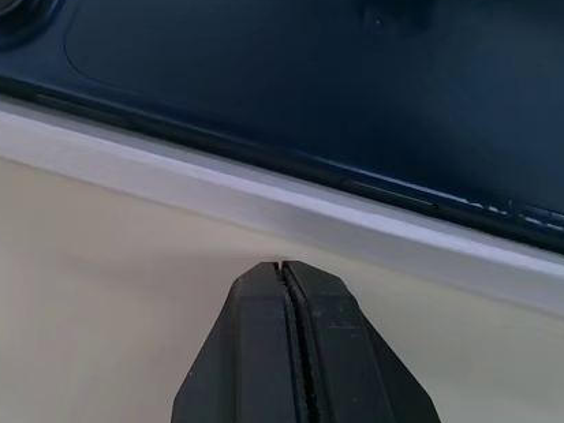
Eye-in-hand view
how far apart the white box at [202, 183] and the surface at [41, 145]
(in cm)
3.1 cm

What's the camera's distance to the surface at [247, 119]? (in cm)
9.1 cm

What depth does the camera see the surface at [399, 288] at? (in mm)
102 mm

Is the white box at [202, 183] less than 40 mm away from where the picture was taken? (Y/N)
N

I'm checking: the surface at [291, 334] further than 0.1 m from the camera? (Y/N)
N

